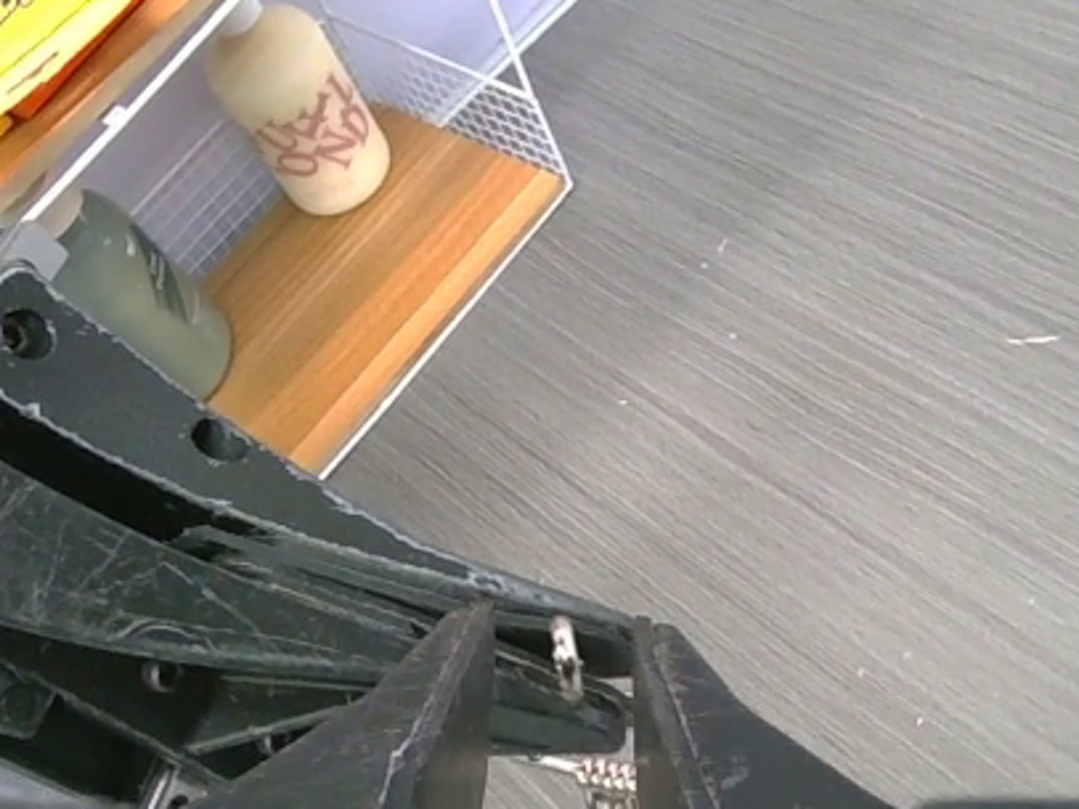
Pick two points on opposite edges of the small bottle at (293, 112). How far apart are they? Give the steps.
True span ~ 7.4 cm
Endpoints: (250, 138), (352, 77)
Span in pixels = sqrt((352 - 250)**2 + (138 - 77)**2) = 119 px
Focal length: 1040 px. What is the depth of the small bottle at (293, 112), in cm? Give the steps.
Depth = focal length * true span / span in pixels = 1040 * 7.4 / 119 = 64.7 cm
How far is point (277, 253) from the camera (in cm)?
70.0
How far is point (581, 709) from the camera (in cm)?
17.6
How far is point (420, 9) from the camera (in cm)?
73.1
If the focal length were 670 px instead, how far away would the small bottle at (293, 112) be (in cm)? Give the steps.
Depth = focal length * true span / span in pixels = 670 * 7.4 / 119 = 41.7 cm
